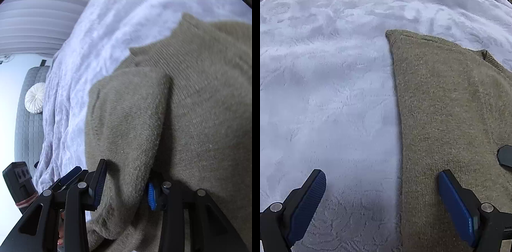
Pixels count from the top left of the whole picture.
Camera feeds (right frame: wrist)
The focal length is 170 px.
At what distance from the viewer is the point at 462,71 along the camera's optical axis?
17.6 centimetres

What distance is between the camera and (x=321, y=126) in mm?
155

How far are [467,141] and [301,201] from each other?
0.138 metres

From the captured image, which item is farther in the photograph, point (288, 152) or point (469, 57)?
point (469, 57)

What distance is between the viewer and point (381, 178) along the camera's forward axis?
0.145 metres

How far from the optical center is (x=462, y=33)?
21.0 centimetres

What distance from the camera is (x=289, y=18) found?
17.6cm

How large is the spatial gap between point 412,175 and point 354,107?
8.4cm

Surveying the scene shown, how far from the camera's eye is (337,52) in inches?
6.89

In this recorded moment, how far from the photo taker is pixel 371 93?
172 mm

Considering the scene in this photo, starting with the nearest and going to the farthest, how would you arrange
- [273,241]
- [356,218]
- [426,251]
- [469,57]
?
[273,241] < [426,251] < [356,218] < [469,57]

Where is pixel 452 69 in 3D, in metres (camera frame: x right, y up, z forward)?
(0.073, 0.062, 0.175)

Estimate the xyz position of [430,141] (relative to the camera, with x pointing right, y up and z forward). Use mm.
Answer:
(37, -13, 143)

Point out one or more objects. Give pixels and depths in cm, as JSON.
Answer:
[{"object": "lavender blanket", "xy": [281, 67], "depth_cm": 15.8}, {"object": "olive-brown knit sweater", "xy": [462, 113], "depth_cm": 15.6}]

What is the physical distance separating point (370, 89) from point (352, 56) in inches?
1.77

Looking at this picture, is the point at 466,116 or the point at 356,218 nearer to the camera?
the point at 356,218

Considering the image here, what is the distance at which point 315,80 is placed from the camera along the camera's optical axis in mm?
165

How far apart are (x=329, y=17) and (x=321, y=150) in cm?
16.9
